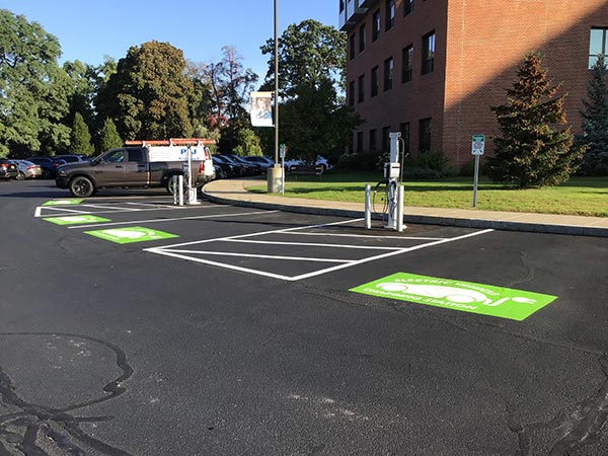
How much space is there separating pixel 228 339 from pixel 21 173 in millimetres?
36250

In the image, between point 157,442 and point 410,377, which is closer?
point 157,442

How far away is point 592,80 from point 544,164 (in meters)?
11.0

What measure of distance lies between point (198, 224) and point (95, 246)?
3.24m

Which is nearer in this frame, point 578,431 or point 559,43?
point 578,431

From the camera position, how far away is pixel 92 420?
310 cm

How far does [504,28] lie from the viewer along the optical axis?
81.6 ft

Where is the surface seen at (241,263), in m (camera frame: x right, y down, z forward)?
(-0.92, 0.53, 7.51)

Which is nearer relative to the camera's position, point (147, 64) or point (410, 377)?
point (410, 377)

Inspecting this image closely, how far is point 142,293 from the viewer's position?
5.93 meters

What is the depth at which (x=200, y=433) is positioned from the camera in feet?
9.70

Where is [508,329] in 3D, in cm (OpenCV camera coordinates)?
(184, 92, 459)

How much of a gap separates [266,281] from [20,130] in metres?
49.3

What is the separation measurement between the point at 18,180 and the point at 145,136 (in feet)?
67.6

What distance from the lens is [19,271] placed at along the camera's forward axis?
7.08 meters

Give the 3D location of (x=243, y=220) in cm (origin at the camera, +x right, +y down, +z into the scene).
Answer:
(-152, -19, 1279)

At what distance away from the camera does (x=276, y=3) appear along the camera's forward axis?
1895 cm

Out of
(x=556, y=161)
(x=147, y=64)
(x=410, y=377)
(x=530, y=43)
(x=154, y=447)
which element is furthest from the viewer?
(x=147, y=64)

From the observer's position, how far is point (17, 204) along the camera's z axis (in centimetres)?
1692

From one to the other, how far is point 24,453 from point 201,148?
60.2ft

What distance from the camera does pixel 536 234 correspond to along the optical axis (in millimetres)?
10117

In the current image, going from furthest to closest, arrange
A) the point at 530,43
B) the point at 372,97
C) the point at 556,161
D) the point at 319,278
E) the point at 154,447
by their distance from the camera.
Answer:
the point at 372,97, the point at 530,43, the point at 556,161, the point at 319,278, the point at 154,447

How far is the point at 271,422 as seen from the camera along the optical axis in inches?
121
